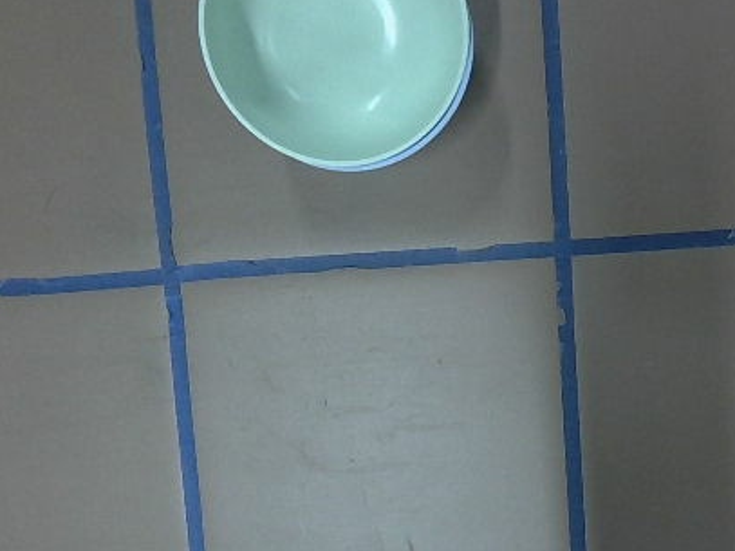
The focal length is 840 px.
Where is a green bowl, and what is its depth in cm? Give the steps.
Pixel: (333, 6)
Opposite edges: (199, 29), (470, 29)
Apparent span = 470 - 199 = 271 px
Physical span ~ 14.1 cm
Distance = focal length * physical span / apparent span = 840 * 14.1 / 271 = 43.7 cm
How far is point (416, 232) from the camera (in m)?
0.511
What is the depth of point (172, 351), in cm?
52.2
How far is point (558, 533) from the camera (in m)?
0.528
